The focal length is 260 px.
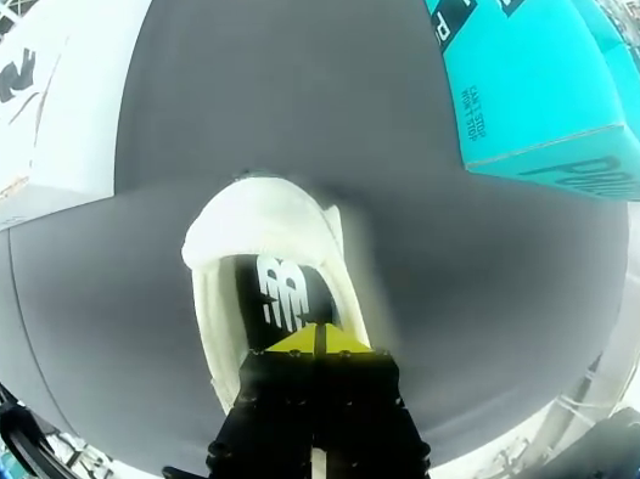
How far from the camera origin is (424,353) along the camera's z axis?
8.12 inches

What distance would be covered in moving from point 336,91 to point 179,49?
0.515ft

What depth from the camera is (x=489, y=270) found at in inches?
8.15

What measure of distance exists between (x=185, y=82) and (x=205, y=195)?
0.105 meters

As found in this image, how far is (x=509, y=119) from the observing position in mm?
125

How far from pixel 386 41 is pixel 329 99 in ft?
0.296

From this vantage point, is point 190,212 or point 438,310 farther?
point 438,310

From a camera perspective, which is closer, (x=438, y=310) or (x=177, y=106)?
(x=177, y=106)

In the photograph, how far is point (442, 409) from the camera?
0.217 meters

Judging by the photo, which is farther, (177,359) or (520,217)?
(520,217)

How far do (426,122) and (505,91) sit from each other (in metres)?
0.079

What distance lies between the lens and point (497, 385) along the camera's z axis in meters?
0.224

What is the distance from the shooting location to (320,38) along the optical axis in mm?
175

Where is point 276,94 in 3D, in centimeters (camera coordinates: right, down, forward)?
(-3.4, -11.4, 17.7)

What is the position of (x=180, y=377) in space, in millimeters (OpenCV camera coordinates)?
(-128, 128, 187)

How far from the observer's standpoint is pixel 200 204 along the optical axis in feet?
0.585

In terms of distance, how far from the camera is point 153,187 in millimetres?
173
